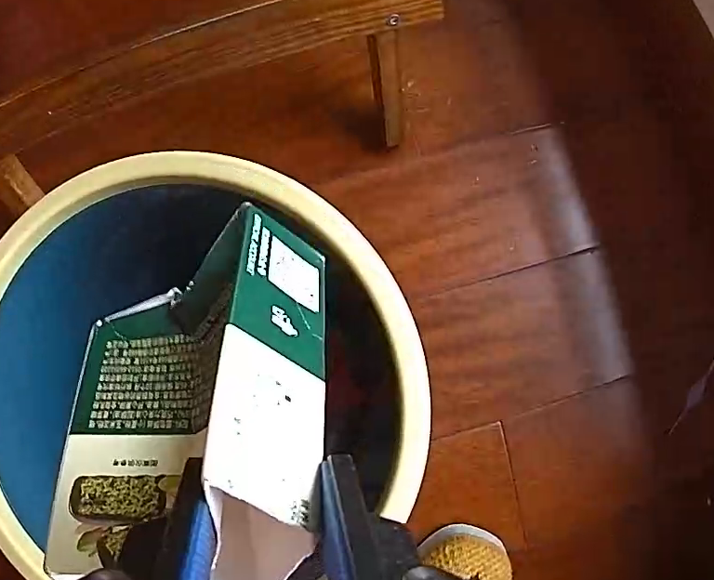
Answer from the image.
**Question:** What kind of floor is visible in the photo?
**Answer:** The floor is made of glossy reddish-brown wooden planks.

**Question:** distance from point [707, 477] to the green-and-white box at [183, 386]? Roughly is fine.
**Answer:** I'd say 56 cm.

**Question:** Could you estimate how much farther point [543, 387] is from the camera than point [27, 513]? Roughly is fine.
**Answer:** Close to 24 cm.

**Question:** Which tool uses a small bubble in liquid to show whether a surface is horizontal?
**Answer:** A spirit level

**Question:** Need to know the nearer one: the green-and-white box at [183, 386] or point [536, 411].
**Answer:** I'd say the green-and-white box at [183, 386].

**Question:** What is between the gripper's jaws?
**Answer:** A green and white cardboard box

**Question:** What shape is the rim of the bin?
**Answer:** The rim of the bin is round.

